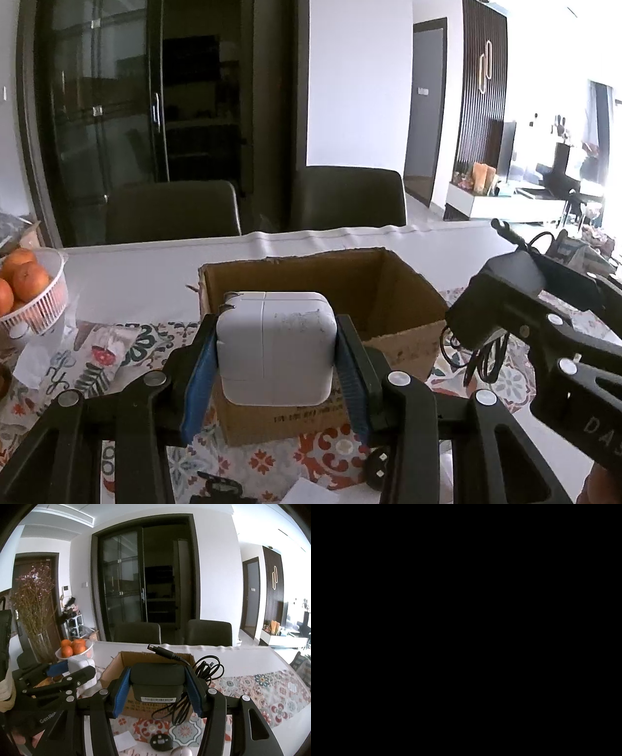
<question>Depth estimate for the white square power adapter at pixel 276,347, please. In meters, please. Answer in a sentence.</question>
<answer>Seen from the camera, the white square power adapter at pixel 276,347 lies at a depth of 0.100 meters.</answer>
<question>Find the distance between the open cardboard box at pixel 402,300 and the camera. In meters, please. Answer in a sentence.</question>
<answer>The estimated depth of the open cardboard box at pixel 402,300 from the camera is 0.342 meters.</answer>
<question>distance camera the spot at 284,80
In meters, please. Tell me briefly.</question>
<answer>The spot at 284,80 sits 1.460 meters from the camera.</answer>
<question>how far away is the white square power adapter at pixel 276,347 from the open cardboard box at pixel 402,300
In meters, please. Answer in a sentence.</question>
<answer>The straight-line distance between the open cardboard box at pixel 402,300 and the white square power adapter at pixel 276,347 is 0.272 meters.</answer>
